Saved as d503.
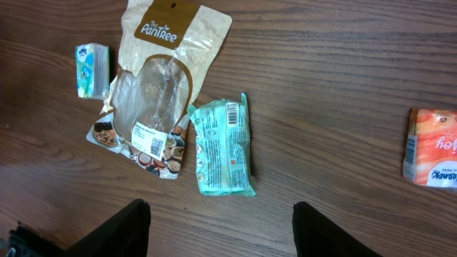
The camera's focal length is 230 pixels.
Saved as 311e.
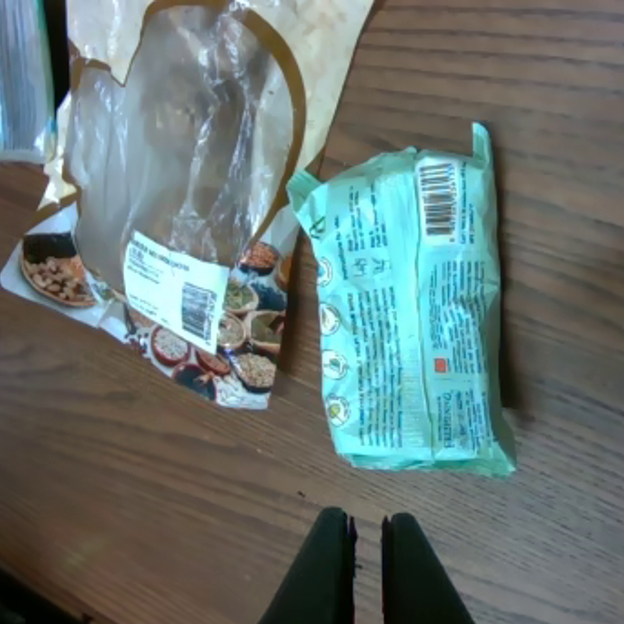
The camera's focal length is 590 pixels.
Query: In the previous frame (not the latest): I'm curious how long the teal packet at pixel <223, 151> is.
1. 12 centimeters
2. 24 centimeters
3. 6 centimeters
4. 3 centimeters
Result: 1. 12 centimeters
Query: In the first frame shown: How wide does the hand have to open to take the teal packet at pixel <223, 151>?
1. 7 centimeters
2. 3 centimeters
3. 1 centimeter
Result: 1. 7 centimeters
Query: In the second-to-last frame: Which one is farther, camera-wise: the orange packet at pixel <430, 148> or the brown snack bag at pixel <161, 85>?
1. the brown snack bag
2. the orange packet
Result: 1. the brown snack bag
